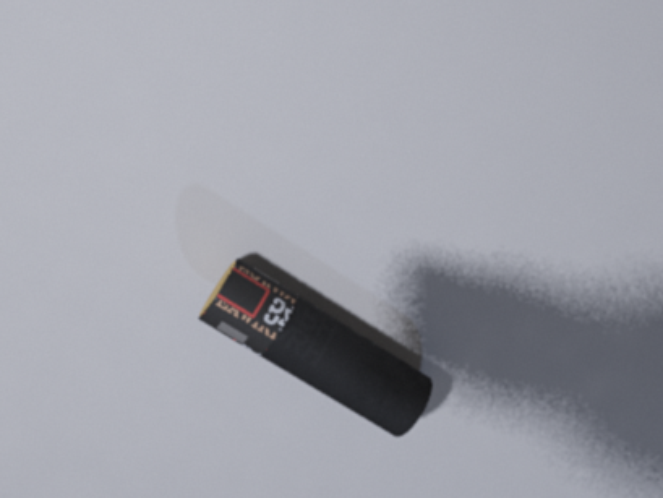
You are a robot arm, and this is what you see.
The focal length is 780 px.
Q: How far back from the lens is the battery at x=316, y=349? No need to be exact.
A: approximately 22 centimeters
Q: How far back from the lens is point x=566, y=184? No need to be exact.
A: approximately 22 centimeters
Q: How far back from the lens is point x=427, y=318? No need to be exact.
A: approximately 24 centimeters
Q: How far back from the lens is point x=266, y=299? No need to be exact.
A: approximately 22 centimeters
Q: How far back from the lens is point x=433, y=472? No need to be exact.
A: approximately 26 centimeters
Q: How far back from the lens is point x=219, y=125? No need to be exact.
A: approximately 22 centimeters
